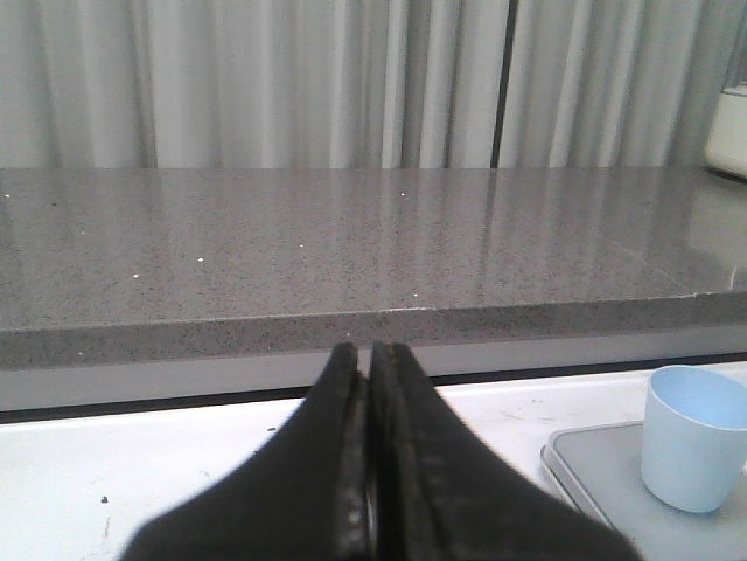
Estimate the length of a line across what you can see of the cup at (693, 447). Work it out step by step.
Actual span ≈ 10.2 cm
Edge pixels: (689, 512), (700, 369)
Apparent span = √((700 − 689)² + (512 − 369)²) = 143 px
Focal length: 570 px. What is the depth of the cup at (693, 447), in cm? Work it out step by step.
Depth = focal length × actual span ÷ apparent span = 570 × 10.2 ÷ 143 = 40.7 cm
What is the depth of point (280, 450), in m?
0.08
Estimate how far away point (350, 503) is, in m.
0.07
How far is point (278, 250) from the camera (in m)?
0.71
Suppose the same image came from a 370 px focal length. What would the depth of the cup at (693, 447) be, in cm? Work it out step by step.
Depth = focal length × actual span ÷ apparent span = 370 × 10.2 ÷ 143 = 26.4 cm
